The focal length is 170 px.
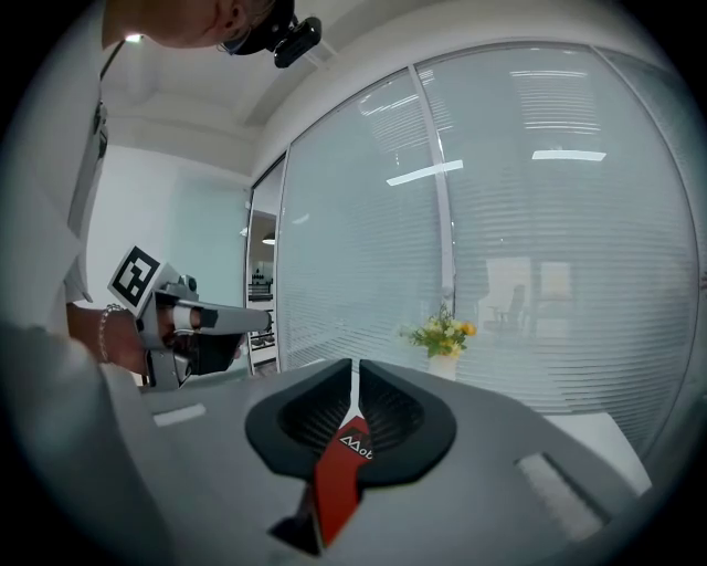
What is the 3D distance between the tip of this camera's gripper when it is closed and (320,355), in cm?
82.5

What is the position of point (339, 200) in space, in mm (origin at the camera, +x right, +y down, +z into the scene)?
(-77, -382, 789)

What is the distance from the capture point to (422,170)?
530 mm

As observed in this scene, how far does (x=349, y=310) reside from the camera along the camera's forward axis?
72.0cm

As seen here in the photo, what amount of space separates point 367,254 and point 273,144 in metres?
1.739

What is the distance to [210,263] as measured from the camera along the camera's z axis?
1.507 m

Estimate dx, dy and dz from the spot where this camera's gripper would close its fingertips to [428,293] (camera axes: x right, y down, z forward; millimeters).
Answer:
(245, 1, 412)

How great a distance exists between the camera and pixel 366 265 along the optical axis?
0.677m

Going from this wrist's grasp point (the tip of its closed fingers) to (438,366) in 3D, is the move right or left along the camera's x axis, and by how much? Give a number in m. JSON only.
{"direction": "right", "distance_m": 0.201}

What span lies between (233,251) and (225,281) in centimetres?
36.2

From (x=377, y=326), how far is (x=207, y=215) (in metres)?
2.098

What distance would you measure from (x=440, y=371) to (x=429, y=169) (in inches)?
25.16

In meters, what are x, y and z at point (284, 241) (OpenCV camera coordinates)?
(-0.503, -0.253, 1.123)

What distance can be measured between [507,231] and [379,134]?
694mm

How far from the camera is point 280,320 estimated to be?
44.19 inches

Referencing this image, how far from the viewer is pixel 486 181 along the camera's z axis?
0.401 metres

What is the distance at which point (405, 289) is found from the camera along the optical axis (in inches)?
22.34

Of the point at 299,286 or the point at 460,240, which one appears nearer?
the point at 460,240

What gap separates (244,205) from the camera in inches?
69.16

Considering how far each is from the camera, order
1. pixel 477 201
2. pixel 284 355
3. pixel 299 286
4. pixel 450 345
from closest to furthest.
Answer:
pixel 450 345 < pixel 477 201 < pixel 299 286 < pixel 284 355

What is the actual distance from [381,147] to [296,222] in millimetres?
679

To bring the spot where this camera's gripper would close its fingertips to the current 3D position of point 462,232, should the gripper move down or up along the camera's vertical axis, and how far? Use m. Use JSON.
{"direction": "up", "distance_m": 0.191}

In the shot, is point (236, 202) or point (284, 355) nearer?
point (284, 355)

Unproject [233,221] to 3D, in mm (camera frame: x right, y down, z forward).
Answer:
(-1445, -660, 1678)

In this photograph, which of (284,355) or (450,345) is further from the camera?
(284,355)

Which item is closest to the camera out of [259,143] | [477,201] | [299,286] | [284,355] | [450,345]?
[450,345]

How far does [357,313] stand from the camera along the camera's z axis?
2.274 feet
